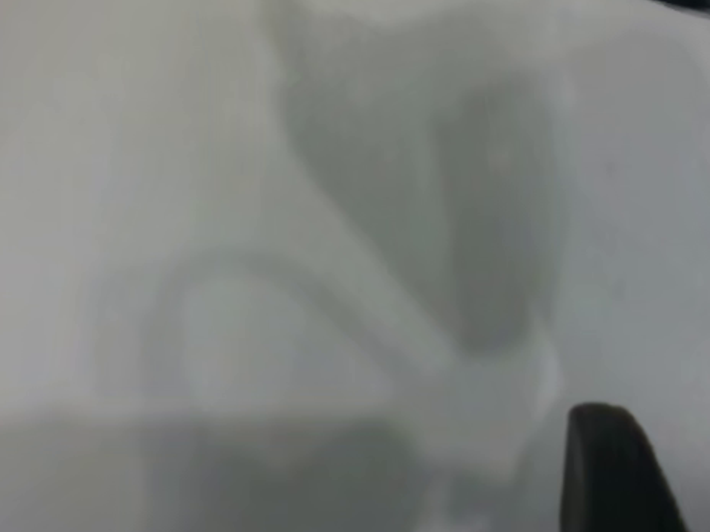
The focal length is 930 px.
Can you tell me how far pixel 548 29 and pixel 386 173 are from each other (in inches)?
2.43

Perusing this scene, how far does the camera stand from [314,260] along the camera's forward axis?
0.210 metres

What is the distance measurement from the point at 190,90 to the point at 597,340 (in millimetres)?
110

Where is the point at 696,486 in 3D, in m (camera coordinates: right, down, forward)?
(0.078, 0.051, 0.212)

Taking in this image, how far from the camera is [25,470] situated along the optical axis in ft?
0.612

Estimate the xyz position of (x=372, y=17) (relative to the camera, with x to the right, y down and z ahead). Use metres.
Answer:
(0.004, -0.061, 0.231)

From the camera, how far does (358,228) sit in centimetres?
21.5

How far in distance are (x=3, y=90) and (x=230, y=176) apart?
5.1 centimetres

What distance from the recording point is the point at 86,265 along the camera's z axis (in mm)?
200

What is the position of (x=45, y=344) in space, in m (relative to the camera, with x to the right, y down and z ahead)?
(-0.062, 0.016, 0.194)

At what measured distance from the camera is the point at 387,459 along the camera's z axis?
200 mm

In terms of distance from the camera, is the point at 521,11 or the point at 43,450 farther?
the point at 521,11

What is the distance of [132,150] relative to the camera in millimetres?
208

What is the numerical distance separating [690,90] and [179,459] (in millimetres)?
160

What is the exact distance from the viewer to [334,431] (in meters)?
0.200

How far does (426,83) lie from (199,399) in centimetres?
9.4

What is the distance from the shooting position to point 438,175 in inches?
8.77

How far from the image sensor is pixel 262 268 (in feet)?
0.681

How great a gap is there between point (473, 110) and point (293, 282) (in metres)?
0.064
